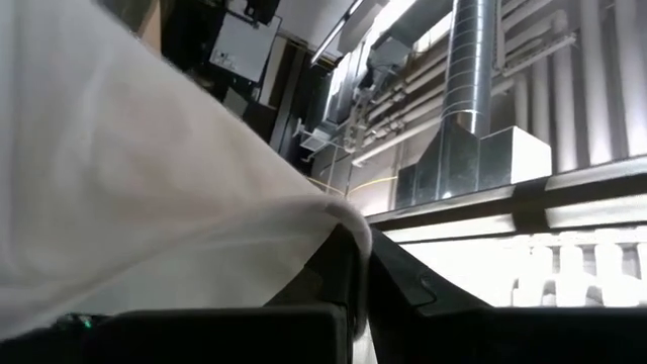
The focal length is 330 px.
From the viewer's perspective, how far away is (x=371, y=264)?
8.4 centimetres

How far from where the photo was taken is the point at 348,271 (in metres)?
0.073

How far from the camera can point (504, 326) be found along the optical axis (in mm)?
35

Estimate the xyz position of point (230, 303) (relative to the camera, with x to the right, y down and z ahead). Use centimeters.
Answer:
(-4.1, 5.1, 14.1)

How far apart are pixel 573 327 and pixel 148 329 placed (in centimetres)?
4.6

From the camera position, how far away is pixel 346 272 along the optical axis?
72mm

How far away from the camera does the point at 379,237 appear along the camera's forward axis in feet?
0.316

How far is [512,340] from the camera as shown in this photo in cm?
3.6

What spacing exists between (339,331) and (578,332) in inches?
1.02

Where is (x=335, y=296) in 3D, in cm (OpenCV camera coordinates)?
(0.2, 2.1, 6.2)

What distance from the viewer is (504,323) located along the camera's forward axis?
3.5cm

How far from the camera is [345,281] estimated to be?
68 millimetres

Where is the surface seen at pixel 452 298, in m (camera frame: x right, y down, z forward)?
(0.023, 0.021, 0.060)

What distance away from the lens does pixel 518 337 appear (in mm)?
35
